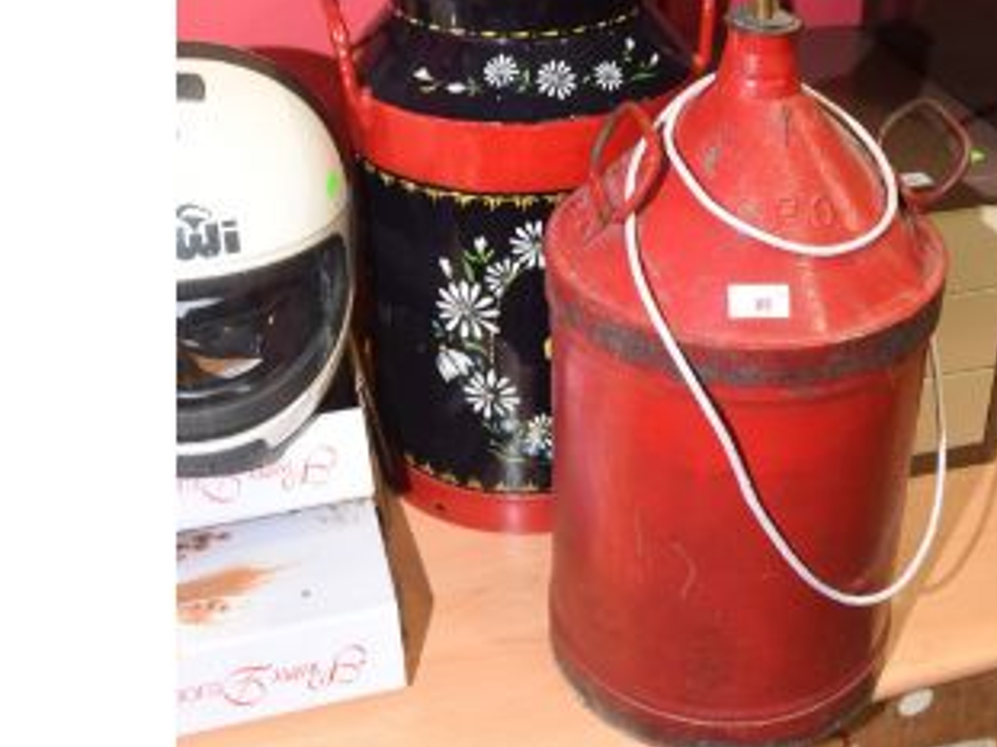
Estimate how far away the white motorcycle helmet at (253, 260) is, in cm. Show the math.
Endpoints: (242, 49), (242, 471)
Real size ~ 31.0 cm
Apparent size = 471 - 49 = 422 px
Focal length ~ 1310 px
Depth = focal length * real size / apparent size = 1310 * 31.0 / 422 = 96.2 cm
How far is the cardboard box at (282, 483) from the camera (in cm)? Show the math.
Endpoints: (175, 487), (371, 450)
Real size ~ 15.3 cm
Apparent size = sqrt((371 - 175)**2 + (487 - 450)**2) = 199 px
Depth = focal length * real size / apparent size = 1310 * 15.3 / 199 = 100.7 cm
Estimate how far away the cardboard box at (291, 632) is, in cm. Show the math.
Endpoints: (175, 637), (396, 590)
Real size ~ 16.3 cm
Apparent size = sqrt((396 - 175)**2 + (637 - 590)**2) = 226 px
Depth = focal length * real size / apparent size = 1310 * 16.3 / 226 = 94.5 cm
